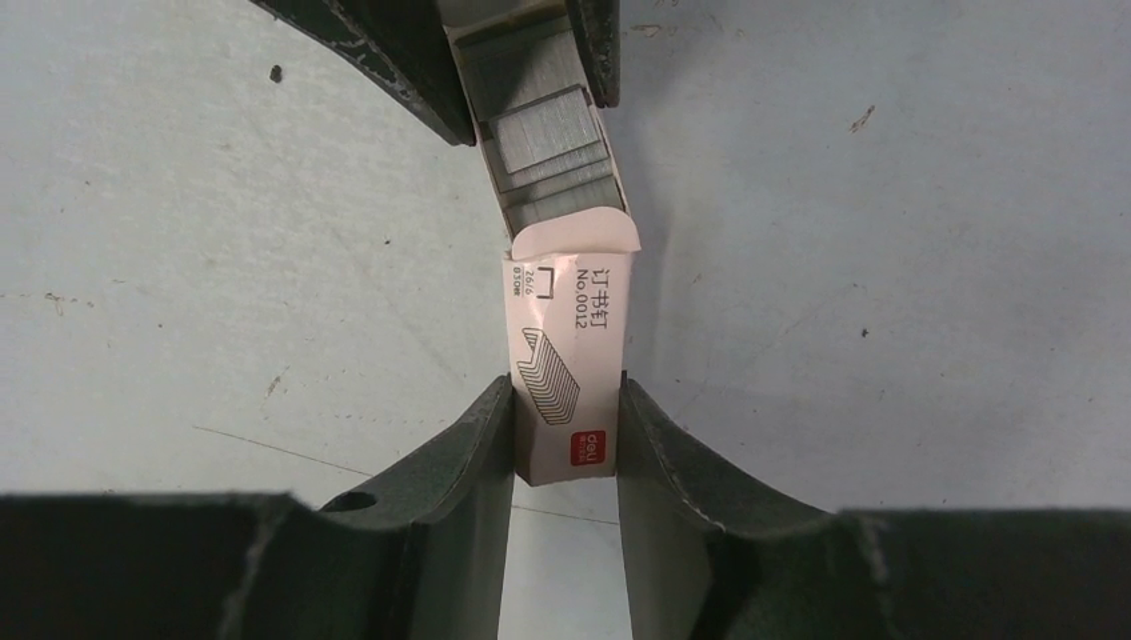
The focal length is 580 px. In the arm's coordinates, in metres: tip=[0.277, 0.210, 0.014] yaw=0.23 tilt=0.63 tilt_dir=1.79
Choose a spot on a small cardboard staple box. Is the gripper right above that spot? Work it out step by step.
Small cardboard staple box: at (567, 266)
Where the gripper would land: (564, 385)
Offset right in the image ≈ 0.001 m
Offset up in the image ≈ 0.035 m
Image right, in the arm's axes = (cos(yaw), sin(yaw)) = (cos(0.23), sin(0.23)) = (0.974, 0.228)
Image up, in the arm's axes = (-sin(yaw), cos(yaw)) = (-0.228, 0.974)
Move = offset right · image right + offset up · image up = 0.001 · (0.974, 0.228) + 0.035 · (-0.228, 0.974) = (-0.007, 0.034) m
New position = tip + move = (0.277, 0.210) + (-0.007, 0.034) = (0.270, 0.244) m
Distance to move = √((-0.007)² + 0.034²) = 0.035 m
Lined up (within 0.02 m)? 0.035 ≥ 0.02, so no
